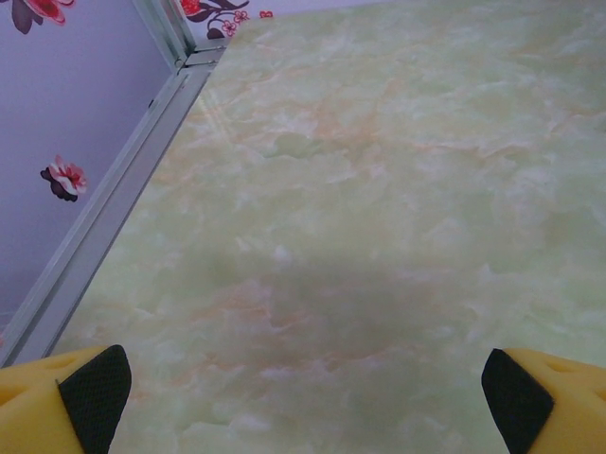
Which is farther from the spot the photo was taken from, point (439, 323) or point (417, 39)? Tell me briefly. Probably point (417, 39).
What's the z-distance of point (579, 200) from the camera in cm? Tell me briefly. Its depth is about 20.7 centimetres.
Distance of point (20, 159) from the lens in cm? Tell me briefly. 30.5 centimetres or so.
